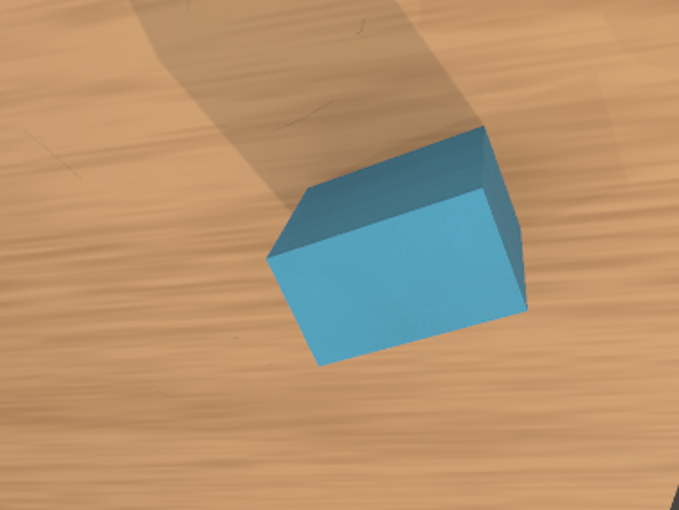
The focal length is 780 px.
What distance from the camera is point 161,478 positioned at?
0.255 meters

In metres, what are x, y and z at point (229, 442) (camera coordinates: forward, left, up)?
(0.243, 0.035, -0.059)

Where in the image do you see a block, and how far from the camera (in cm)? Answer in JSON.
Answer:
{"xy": [402, 251], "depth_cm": 15.7}

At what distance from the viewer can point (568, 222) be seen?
0.193m

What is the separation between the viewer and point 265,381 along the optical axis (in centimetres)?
23.0

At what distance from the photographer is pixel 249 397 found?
0.234 m

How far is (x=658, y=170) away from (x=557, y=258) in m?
0.032

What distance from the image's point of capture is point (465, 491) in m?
0.235

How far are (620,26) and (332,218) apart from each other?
2.98 inches

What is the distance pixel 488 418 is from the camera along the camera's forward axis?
22.2 cm

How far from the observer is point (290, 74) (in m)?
0.189

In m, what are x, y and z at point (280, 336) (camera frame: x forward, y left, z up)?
(0.222, 0.017, -0.023)

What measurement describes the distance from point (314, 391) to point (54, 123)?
0.342ft

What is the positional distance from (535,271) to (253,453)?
0.106 m

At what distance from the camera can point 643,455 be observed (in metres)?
0.218
